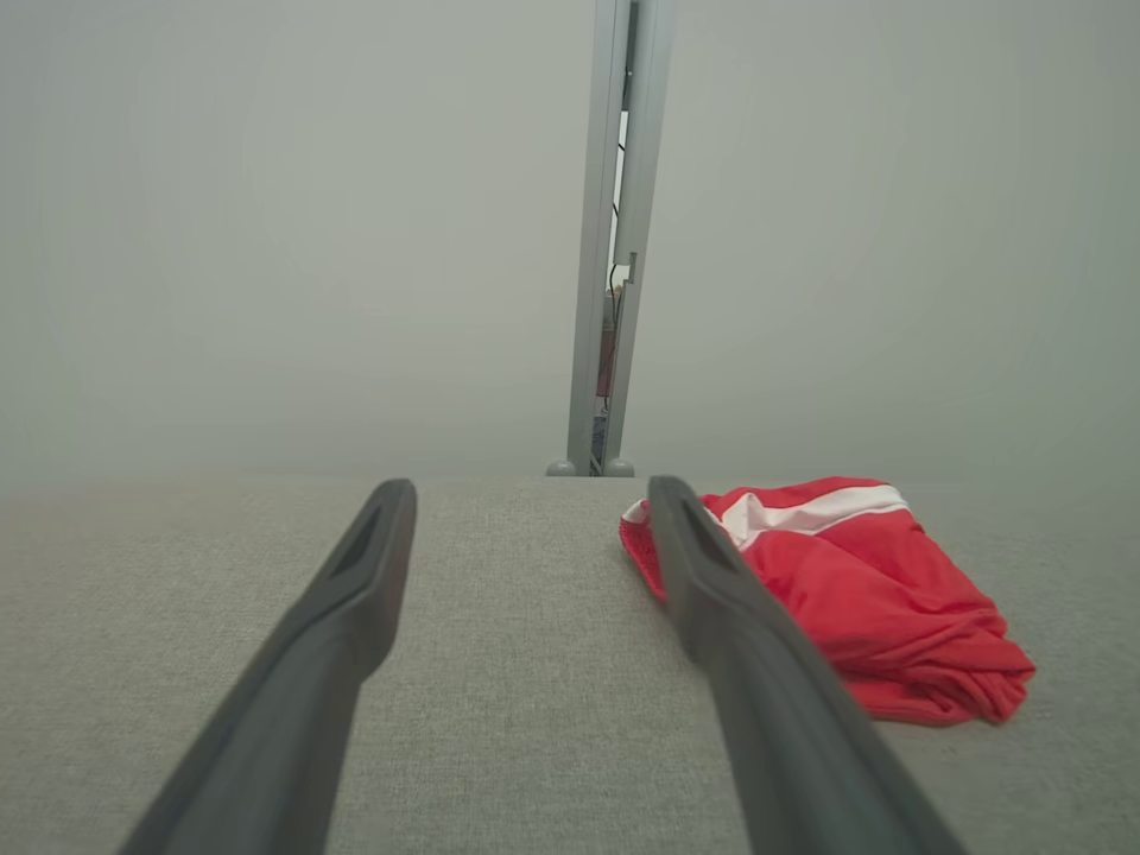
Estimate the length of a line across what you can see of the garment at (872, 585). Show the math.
True size: about 14.3 cm
Edge pixels: (791, 485), (977, 716)
Size in the image = sqrt((977 - 791)^2 + (716 - 485)^2) = 297 px
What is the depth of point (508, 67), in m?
0.561
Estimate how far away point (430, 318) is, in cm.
67.0
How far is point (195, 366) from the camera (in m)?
0.690
